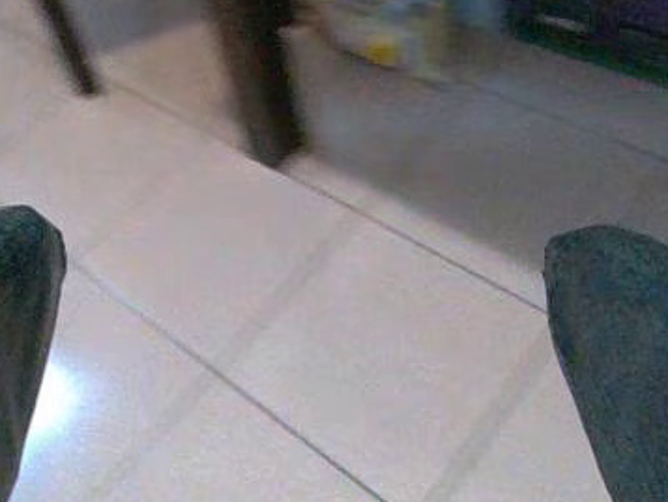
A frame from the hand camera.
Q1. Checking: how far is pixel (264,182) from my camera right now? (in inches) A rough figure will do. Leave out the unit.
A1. 39

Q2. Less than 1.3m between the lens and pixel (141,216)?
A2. yes

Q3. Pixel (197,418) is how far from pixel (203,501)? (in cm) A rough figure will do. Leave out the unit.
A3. 9

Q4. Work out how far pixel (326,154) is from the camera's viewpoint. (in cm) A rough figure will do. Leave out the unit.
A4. 101

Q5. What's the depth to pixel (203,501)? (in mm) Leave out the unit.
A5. 781

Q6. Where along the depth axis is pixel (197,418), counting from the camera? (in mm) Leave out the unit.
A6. 829

